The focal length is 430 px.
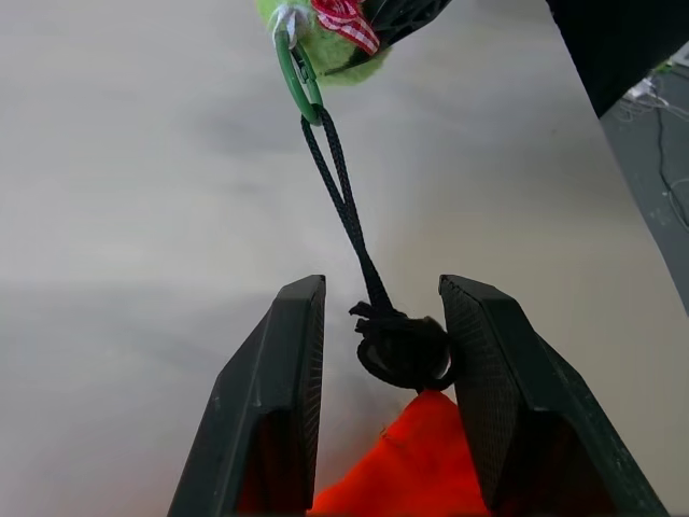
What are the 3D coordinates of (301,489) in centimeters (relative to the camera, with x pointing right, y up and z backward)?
(-0.7, -3.8, -7.0)

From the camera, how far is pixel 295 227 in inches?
5.53

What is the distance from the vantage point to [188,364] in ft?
0.352

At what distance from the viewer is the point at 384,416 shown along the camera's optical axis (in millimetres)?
97

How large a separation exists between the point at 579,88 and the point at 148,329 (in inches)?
10.47

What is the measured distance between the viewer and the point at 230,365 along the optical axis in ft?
0.229

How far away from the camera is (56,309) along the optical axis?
0.362ft

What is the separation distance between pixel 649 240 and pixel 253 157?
6.47 inches

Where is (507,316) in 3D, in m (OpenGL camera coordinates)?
(0.030, -0.010, -0.076)

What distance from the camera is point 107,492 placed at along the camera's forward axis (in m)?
0.088

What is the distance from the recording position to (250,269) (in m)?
0.128

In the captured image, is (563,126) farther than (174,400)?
Yes

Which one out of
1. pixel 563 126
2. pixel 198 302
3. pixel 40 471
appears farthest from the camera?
pixel 563 126

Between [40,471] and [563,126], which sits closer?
[40,471]

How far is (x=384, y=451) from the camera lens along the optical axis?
0.092 m

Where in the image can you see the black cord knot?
(397, 343)

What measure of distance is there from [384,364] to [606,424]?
44 mm
